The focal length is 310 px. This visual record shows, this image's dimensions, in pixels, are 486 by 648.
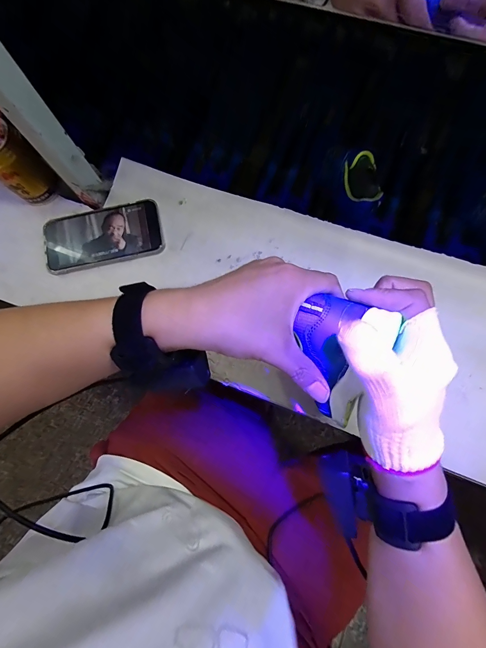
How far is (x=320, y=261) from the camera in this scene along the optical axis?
1.382ft

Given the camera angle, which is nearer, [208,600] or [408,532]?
[408,532]

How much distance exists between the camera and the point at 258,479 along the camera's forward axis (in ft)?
1.58

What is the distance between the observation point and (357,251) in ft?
1.37

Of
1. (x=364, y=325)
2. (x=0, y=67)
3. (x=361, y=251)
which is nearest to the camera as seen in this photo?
(x=364, y=325)

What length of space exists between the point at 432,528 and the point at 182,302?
24.9 cm

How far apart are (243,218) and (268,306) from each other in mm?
253

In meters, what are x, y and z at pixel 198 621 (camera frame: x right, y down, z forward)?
(-0.034, 0.230, 0.237)

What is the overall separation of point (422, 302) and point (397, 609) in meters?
0.25

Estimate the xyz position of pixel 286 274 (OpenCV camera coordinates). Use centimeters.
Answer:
(3.3, -3.8, 23.2)

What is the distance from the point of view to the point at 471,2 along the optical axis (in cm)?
29.9

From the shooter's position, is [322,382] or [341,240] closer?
[322,382]

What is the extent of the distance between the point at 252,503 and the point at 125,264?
0.40m

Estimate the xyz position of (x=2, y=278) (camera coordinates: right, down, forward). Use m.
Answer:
(-0.339, -0.064, 0.433)

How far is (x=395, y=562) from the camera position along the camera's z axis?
0.838ft

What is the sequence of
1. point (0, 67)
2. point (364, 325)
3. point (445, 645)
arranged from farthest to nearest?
1. point (0, 67)
2. point (445, 645)
3. point (364, 325)

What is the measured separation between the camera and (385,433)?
21.3cm

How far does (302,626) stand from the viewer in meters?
0.39

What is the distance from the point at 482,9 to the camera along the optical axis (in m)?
0.30

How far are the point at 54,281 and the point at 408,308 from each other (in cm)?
44.4

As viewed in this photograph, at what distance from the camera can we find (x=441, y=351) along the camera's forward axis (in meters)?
0.22

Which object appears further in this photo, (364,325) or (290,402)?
(290,402)

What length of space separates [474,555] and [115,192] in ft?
4.43
